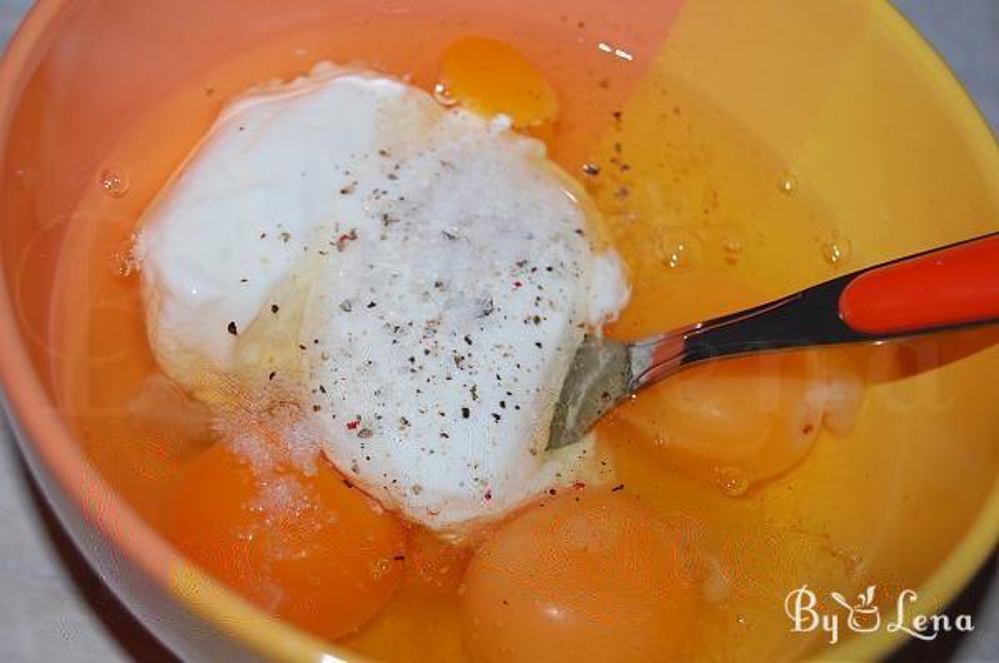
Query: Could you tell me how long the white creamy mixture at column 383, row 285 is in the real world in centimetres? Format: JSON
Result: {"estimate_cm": 8.7}
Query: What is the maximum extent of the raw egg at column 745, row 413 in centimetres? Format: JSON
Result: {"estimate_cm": 4.3}
